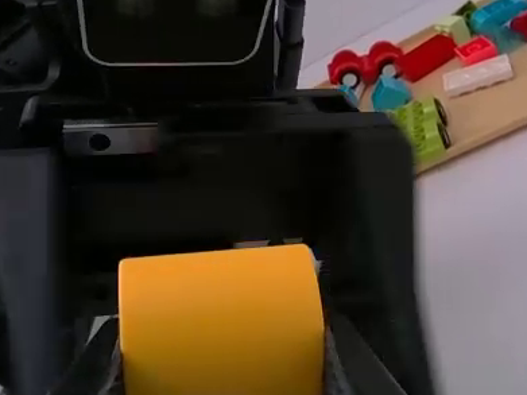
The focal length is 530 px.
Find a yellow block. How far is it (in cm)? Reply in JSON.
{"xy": [220, 326], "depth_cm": 7.9}
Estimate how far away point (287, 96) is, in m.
0.161
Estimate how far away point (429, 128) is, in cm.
48.9
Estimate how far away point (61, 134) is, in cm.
14.9
